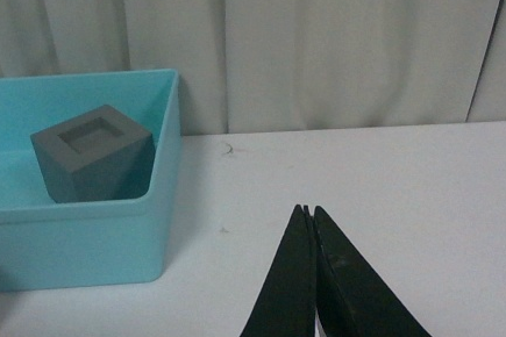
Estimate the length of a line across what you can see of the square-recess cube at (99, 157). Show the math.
True size ≈ 12.2 cm
Endpoints: (43, 177), (152, 140)
Size in pixels = √((152 - 43)² + (177 - 140)²) = 115 px
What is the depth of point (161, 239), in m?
0.41
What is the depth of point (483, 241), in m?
0.45
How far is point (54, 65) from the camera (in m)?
0.56
